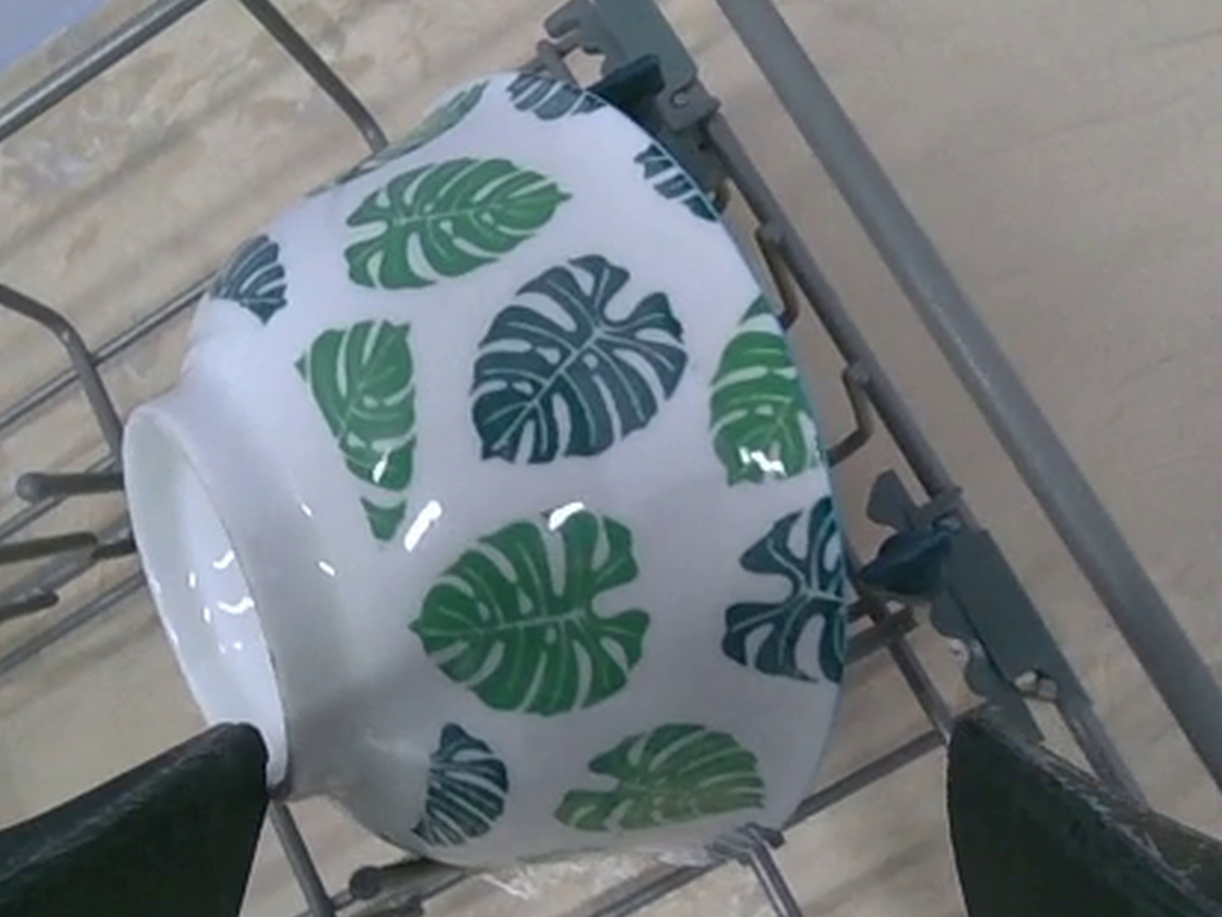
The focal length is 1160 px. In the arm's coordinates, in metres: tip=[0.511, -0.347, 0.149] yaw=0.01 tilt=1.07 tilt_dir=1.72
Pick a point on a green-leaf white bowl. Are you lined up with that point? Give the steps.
Green-leaf white bowl: pixel (480, 492)
Where the gripper would land if lowered vertically: (605, 748)
Gap right in the image ≈ -0.005 m
Gap up in the image ≈ 0.024 m
Image right, in the arm's axes = (cos(yaw), sin(yaw)) = (cos(0.01), sin(0.01)) = (1.000, 0.010)
Image up, in the arm's axes = (-sin(yaw), cos(yaw)) = (-0.010, 1.000)
Move = gap right * image right + gap up * image up = -0.005 * (1.000, 0.010) + 0.024 * (-0.010, 1.000) = (-0.005, 0.024) m
Target = tip + move = (0.511, -0.347) + (-0.005, 0.024) = (0.506, -0.323) m
Distance to move = sqrt((-0.005)^2 + 0.024^2) = 0.025 m
Lined up (within 0.02 m)? 0.025 >= 0.02, so no
